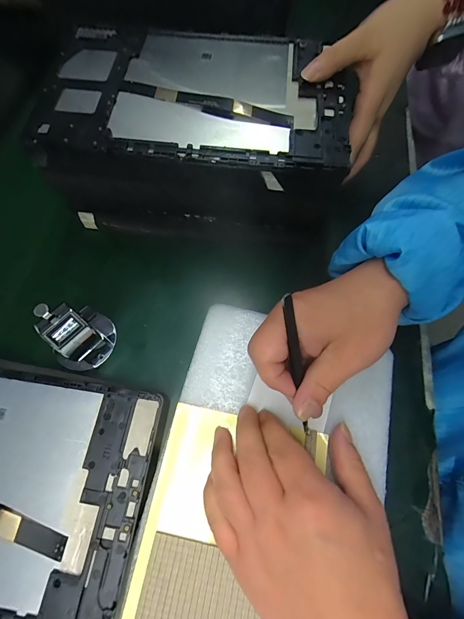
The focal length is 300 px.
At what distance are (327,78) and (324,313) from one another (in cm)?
19.4

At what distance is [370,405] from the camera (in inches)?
9.68

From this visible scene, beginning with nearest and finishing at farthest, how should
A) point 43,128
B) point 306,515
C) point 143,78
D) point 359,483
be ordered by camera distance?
point 306,515 → point 359,483 → point 43,128 → point 143,78

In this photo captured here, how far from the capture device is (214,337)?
0.27m

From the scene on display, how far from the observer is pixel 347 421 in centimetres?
24.0

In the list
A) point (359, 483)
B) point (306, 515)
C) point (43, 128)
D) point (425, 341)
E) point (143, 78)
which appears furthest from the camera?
point (425, 341)

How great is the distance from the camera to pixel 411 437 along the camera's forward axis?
244mm

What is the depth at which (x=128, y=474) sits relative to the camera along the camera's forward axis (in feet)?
0.69

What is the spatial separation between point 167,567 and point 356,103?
38.1cm

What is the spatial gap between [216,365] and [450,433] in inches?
8.09

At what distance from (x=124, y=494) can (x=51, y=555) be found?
5.5cm

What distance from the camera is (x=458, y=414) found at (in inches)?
9.87

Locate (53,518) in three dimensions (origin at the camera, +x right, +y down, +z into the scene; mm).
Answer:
(-120, 140, 201)

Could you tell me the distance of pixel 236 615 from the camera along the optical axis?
193mm

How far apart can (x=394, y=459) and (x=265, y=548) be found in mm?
131

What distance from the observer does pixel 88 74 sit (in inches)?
9.58

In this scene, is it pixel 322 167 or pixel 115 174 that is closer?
pixel 322 167

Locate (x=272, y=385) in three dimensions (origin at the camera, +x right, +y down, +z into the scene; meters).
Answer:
(0.027, 0.052, 0.203)

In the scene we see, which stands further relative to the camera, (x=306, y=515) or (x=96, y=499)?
(x=96, y=499)

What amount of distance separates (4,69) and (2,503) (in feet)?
2.81

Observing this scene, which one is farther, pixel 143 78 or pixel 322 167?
pixel 143 78

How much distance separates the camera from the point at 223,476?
0.661 ft

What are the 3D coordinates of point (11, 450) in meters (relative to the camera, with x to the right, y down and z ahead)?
(-0.160, 0.102, 0.218)
